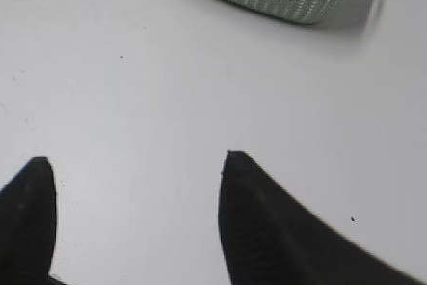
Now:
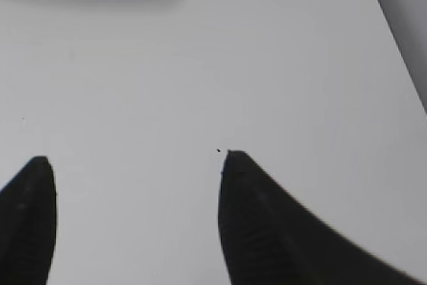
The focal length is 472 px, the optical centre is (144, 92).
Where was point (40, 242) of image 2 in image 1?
on the gripper
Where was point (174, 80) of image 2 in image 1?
[326, 130]
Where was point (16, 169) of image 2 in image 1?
[147, 161]
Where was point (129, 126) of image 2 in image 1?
[265, 159]
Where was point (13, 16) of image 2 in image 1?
[184, 19]
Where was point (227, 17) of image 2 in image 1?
[404, 84]
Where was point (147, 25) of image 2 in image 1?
[313, 66]
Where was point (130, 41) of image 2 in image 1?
[291, 76]
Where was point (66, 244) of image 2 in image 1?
[172, 249]
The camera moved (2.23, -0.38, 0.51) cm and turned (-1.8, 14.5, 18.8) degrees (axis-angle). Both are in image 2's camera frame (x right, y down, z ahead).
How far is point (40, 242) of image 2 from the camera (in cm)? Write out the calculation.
In image 1: it moves with the camera, so can't triangulate
Estimated depth ~ 10.2 cm
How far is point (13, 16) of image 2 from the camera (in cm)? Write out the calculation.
In image 1: (184, 19)
Lens distortion: small
With the camera's turn undone = (184, 19) rotated by (1.8, -14.5, -18.8) degrees = (37, 13)
Disparity in x = 37 - 13 = 24 px
Pixels from centre = 37 - 144 = -107 px
Depth = (focal length * move right - pixels from centre * move ahead) / disparity = (472 * 2.23 - (-107) * 0.51) / 24 = (1052.56 - (-54.57)) / 24 = 1107.13 / 24 = 46.1 cm
